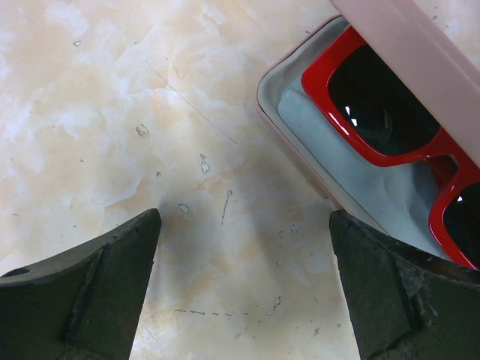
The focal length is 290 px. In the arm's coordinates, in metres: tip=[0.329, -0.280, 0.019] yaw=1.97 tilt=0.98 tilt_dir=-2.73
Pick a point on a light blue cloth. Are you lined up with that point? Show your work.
Light blue cloth: pixel (397, 194)
Spot straight below the gripper: (245, 218)
Gap right in the image ~ 0.079 m
Gap up in the image ~ 0.012 m
Image right, in the arm's axes = (cos(yaw), sin(yaw)) = (cos(1.97), sin(1.97)) = (-0.389, 0.921)
Image up, in the arm's axes = (-sin(yaw), cos(yaw)) = (-0.921, -0.389)
Move = gap right * image right + gap up * image up = 0.079 * (-0.389, 0.921) + 0.012 * (-0.921, -0.389) = (-0.042, 0.068) m
Target = tip + move = (0.329, -0.280) + (-0.042, 0.068) = (0.287, -0.212) m
Distance to move = sqrt((-0.042)**2 + 0.068**2) = 0.080 m
Lined up (within 0.02 m)? 0.080 >= 0.02, so no
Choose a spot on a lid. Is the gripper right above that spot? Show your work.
Lid: pixel (424, 58)
Spot straight below the gripper: (245, 218)
Gap right in the image ~ 0.052 m
Gap up in the image ~ 0.045 m
Image right, in the arm's axes = (cos(yaw), sin(yaw)) = (cos(1.97), sin(1.97)) = (-0.389, 0.921)
Image up, in the arm's axes = (-sin(yaw), cos(yaw)) = (-0.921, -0.389)
Move = gap right * image right + gap up * image up = 0.052 * (-0.389, 0.921) + 0.045 * (-0.921, -0.389) = (-0.062, 0.030) m
Target = tip + move = (0.329, -0.280) + (-0.062, 0.030) = (0.267, -0.250) m
Distance to move = sqrt((-0.062)**2 + 0.030**2) = 0.069 m
Lined up (within 0.02 m)? 0.069 >= 0.02, so no
